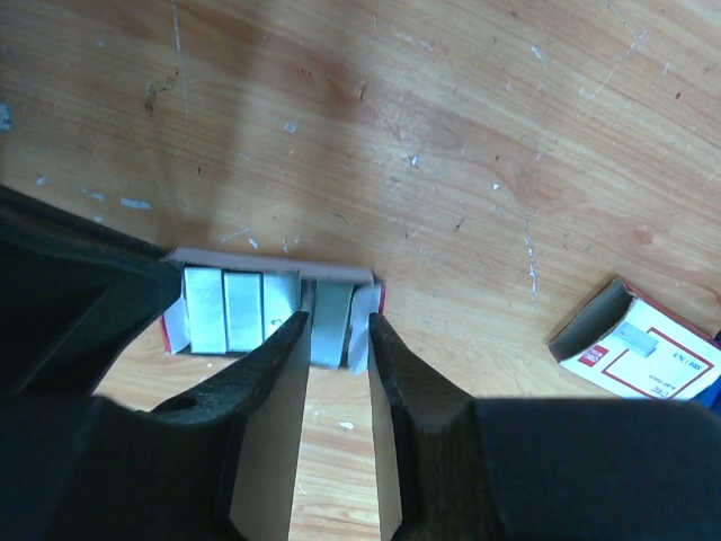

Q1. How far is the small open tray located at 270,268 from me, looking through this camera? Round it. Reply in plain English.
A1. Close to 15cm.

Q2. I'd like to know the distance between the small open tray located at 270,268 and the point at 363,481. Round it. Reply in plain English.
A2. I'd say 13cm.

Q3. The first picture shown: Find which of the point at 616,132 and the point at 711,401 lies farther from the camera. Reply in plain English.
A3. I think the point at 711,401.

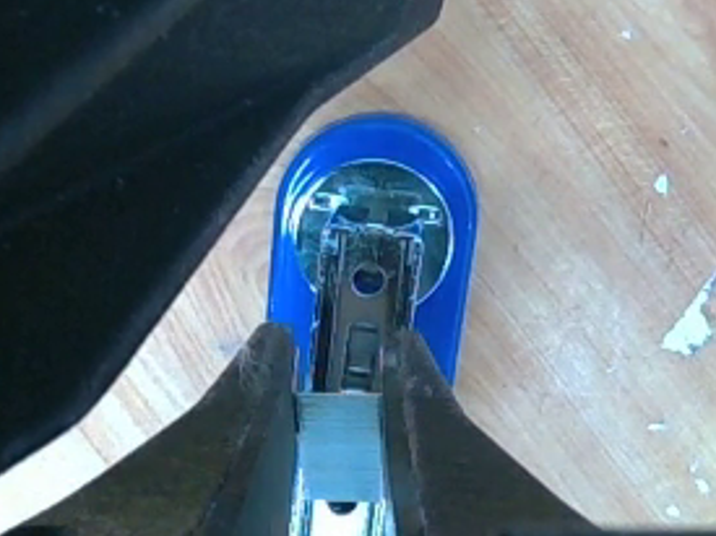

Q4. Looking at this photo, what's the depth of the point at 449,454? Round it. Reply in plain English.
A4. 10cm or so.

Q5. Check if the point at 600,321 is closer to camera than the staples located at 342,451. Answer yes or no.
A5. No

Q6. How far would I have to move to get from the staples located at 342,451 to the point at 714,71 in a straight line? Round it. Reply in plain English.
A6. 10cm

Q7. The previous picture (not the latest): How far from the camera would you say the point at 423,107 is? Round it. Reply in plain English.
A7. Somewhere near 13cm.

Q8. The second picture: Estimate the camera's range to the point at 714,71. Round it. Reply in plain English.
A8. About 18cm.

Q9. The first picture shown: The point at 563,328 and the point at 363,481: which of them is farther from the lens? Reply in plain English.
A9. the point at 363,481

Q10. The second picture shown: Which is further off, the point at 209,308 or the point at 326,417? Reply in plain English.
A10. That would be the point at 209,308.

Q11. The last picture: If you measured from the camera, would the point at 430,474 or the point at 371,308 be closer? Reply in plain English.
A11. The point at 430,474 is nearer.

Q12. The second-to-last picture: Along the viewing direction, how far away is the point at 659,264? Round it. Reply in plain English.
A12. Around 17cm.

